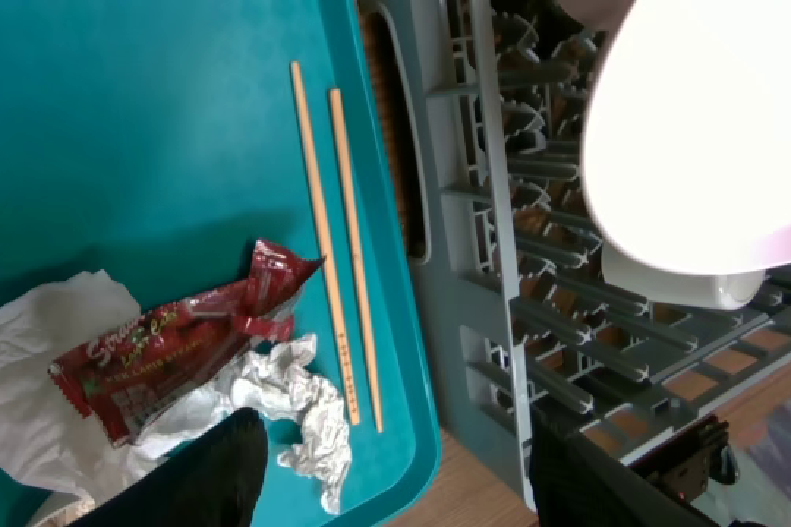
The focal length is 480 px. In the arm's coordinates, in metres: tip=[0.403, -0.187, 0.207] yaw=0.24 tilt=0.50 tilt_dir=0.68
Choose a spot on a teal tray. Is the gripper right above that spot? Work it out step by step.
Teal tray: at (116, 161)
Going straight down, the gripper lands at: (241, 241)
Offset right in the image ≈ -0.059 m
Offset up in the image ≈ 0.045 m
Image right, in the arm's axes = (cos(yaw), sin(yaw)) = (cos(0.24), sin(0.24)) = (0.971, 0.238)
Image up, in the arm's axes = (-sin(yaw), cos(yaw)) = (-0.238, 0.971)
Move = offset right × image right + offset up × image up = -0.059 × (0.971, 0.238) + 0.045 × (-0.238, 0.971) = (-0.068, 0.030) m
Target = tip + move = (0.403, -0.187) + (-0.068, 0.030) = (0.335, -0.157) m
Length of the move = √((-0.068)² + 0.030²) = 0.074 m
Lined up (within 0.02 m)? 0.074 ≥ 0.02, so no
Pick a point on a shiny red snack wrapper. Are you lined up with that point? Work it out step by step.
Shiny red snack wrapper: at (123, 375)
Going straight down, the gripper lands at: (241, 241)
Offset right in the image ≈ -0.064 m
Offset up in the image ≈ -0.053 m
Image right, in the arm's axes = (cos(yaw), sin(yaw)) = (cos(0.24), sin(0.24)) = (0.971, 0.238)
Image up, in the arm's axes = (-sin(yaw), cos(yaw)) = (-0.238, 0.971)
Move = offset right × image right + offset up × image up = -0.064 × (0.971, 0.238) + (-0.053) × (-0.238, 0.971) = (-0.050, -0.067) m
Target = tip + move = (0.403, -0.187) + (-0.050, -0.067) = (0.353, -0.254) m
Length of the move = √((-0.050)² + (-0.067)²) = 0.084 m
Lined up (within 0.02 m)? 0.084 ≥ 0.02, so no
